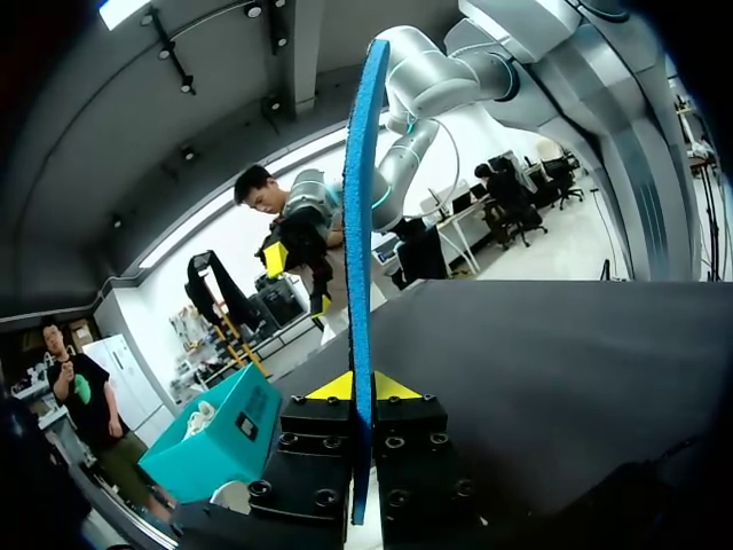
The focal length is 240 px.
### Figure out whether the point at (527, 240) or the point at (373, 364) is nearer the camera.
The point at (373, 364)

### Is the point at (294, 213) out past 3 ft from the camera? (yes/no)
No

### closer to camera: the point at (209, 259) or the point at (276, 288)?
The point at (209, 259)

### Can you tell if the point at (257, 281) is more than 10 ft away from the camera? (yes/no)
No

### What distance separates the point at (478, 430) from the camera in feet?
0.7 ft

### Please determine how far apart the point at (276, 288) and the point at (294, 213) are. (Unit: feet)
7.7 ft

